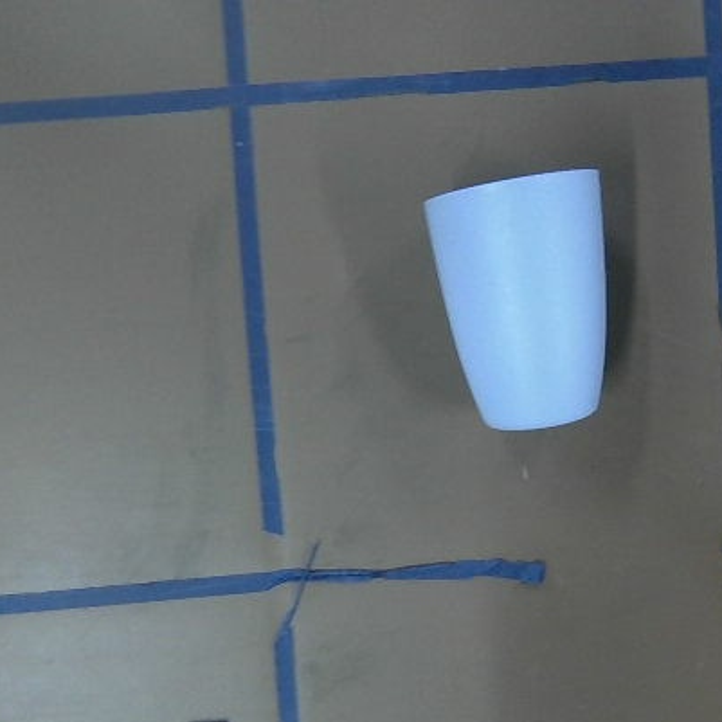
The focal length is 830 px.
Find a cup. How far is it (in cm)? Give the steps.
Pixel: (517, 243)
Edges: (509, 178), (545, 426)
Apparent size = √((545 − 509)² + (426 − 178)²) = 251 px
Physical size ≈ 10.7 cm
Depth = focal length × physical size ÷ apparent size = 830 × 10.7 ÷ 251 = 35.4 cm
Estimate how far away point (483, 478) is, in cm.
42.7
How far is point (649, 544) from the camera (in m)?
0.433
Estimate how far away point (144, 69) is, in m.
0.403
